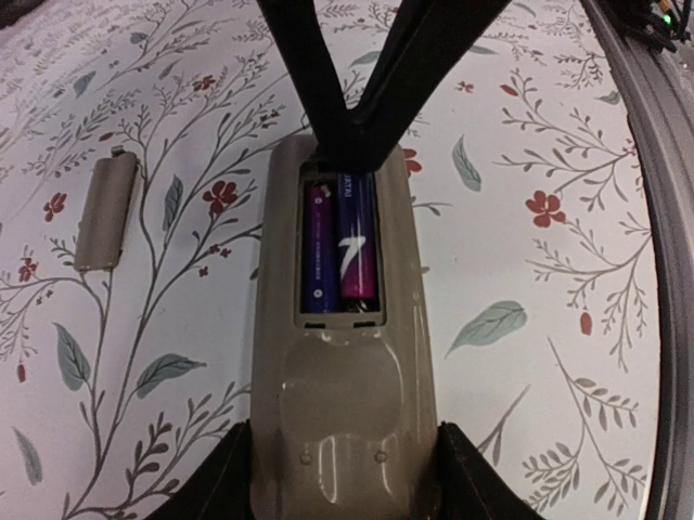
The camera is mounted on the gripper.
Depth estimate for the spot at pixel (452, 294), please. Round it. 12 centimetres
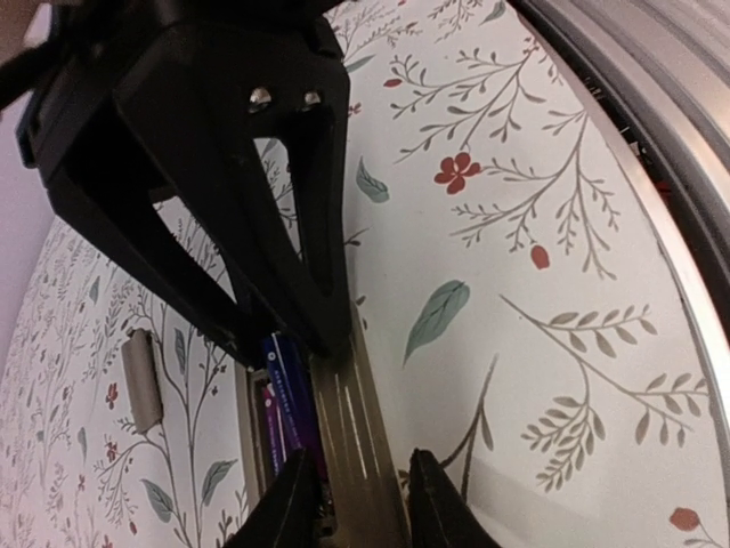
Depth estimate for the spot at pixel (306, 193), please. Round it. 11 centimetres
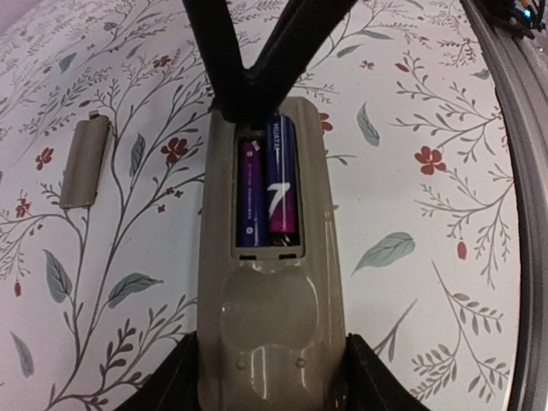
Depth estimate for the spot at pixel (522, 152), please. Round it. 14 centimetres
